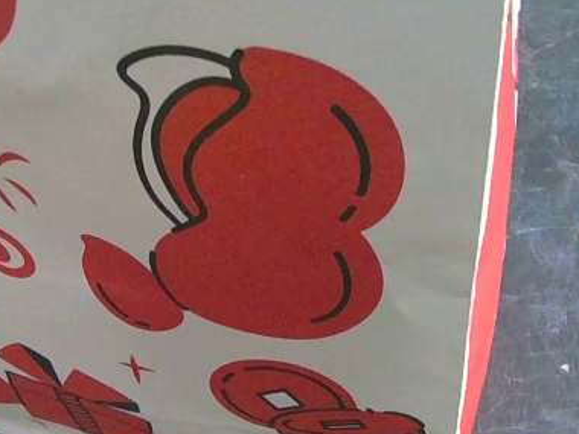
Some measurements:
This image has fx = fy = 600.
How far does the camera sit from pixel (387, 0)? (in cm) Roughly 7.0 cm.
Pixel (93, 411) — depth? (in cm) Pixel (93, 411) sits about 17.8 cm away.
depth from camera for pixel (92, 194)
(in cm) Around 10.7 cm.
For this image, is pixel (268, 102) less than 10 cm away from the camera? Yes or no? yes
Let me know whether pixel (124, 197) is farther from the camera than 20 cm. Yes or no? no
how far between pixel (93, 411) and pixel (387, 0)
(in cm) They're about 15.5 cm apart.
